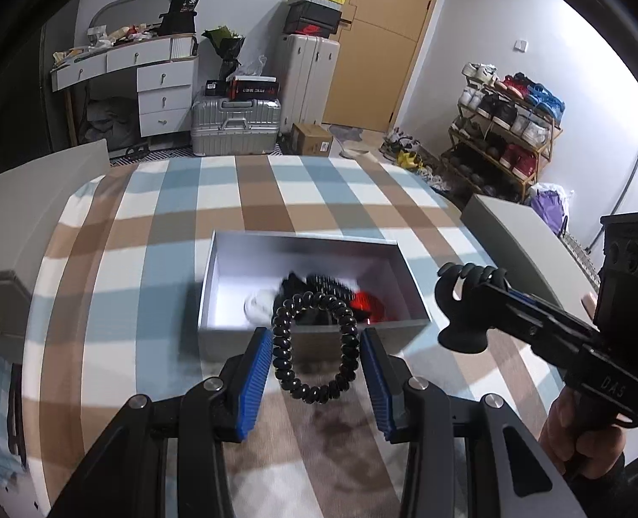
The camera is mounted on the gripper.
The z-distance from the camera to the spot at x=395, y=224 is 0.40 m.
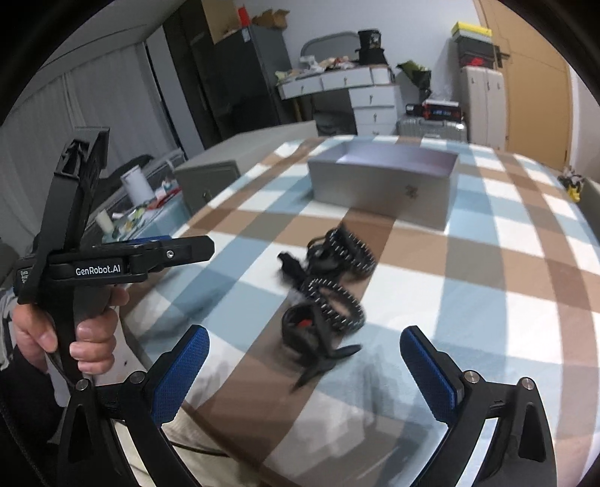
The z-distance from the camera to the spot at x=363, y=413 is 0.12 m.
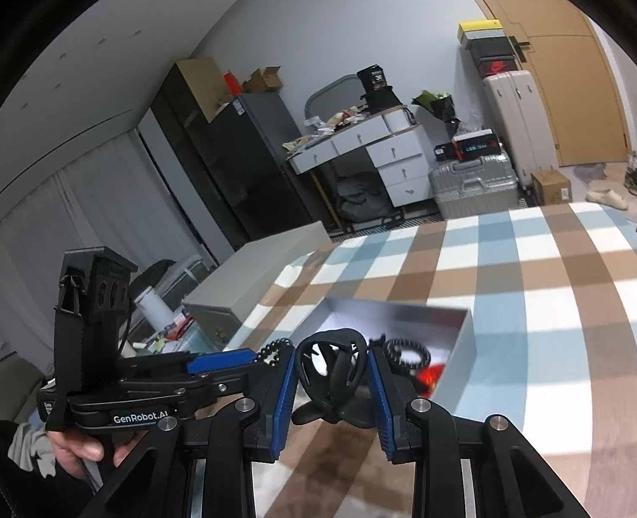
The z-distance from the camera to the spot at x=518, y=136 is 1.00 m.
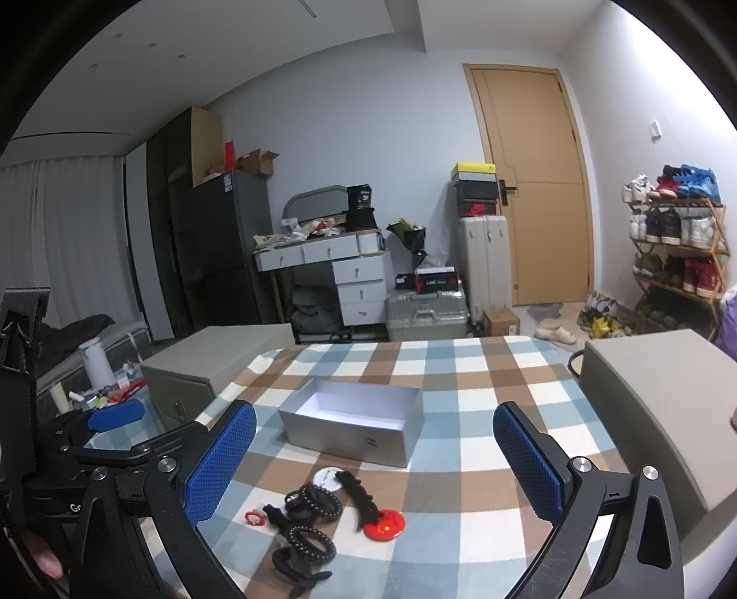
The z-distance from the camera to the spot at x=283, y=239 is 1.99 m.
